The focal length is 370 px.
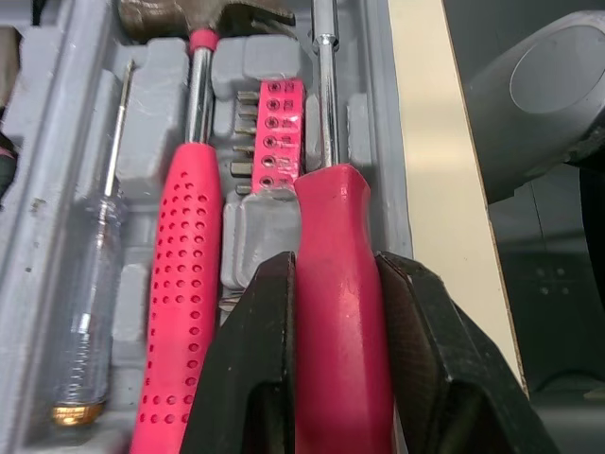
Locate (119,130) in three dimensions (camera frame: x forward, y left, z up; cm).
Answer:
(13.6, 6.8, 3.6)

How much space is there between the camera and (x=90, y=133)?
13.3 centimetres

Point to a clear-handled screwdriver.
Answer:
(90, 294)

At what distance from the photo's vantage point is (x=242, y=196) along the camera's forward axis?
0.13 m

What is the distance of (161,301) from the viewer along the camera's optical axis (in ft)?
0.37

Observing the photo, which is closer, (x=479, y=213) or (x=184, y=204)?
(x=184, y=204)

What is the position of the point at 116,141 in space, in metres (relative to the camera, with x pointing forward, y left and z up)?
(0.134, 0.068, 0.032)

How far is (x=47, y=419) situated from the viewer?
106mm

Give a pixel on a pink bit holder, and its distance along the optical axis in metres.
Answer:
(282, 142), 0.130 metres

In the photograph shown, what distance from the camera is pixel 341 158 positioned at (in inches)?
5.19

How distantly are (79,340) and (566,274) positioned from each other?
958 mm

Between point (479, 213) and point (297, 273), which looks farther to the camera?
point (479, 213)

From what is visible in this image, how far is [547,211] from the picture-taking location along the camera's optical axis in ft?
2.79

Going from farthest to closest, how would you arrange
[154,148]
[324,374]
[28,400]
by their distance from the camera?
[154,148]
[28,400]
[324,374]

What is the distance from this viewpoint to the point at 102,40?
146 millimetres

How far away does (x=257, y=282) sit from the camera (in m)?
0.08

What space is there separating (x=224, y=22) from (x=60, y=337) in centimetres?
13.0

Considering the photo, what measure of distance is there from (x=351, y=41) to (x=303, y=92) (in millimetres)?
35

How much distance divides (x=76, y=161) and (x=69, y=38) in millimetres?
58
